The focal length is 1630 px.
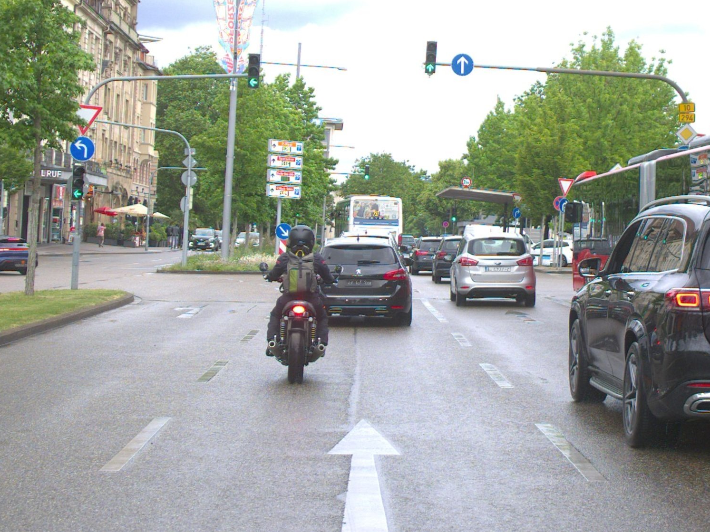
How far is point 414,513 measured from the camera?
9085 mm

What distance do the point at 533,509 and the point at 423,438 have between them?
2.99 metres

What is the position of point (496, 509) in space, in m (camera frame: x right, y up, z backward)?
(0.80, -1.37, -9.24)

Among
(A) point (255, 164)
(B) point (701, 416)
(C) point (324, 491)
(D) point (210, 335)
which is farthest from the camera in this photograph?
(A) point (255, 164)

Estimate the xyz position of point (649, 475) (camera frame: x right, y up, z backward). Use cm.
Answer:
(195, -138, -1076)

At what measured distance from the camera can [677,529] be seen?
860 cm

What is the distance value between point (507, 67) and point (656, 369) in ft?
103

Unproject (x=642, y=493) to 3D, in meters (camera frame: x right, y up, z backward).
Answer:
(1.77, -1.39, -10.00)

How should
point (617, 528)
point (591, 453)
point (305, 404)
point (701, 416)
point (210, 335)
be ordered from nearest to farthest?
1. point (617, 528)
2. point (701, 416)
3. point (591, 453)
4. point (305, 404)
5. point (210, 335)

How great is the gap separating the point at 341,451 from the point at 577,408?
365cm

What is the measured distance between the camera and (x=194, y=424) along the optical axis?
12.9 metres

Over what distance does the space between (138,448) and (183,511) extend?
2.56m

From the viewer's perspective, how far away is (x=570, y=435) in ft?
41.6

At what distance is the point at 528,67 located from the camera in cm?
4167

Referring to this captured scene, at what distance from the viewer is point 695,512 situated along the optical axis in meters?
9.22

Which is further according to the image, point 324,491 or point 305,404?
point 305,404

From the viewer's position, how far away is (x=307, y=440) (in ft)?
39.9

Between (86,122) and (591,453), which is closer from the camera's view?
(591,453)

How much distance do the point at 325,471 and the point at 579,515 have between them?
2.21 metres

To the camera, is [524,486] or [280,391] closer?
[524,486]

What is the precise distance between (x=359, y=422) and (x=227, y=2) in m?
50.0

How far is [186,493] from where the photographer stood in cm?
968

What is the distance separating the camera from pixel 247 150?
6252 cm
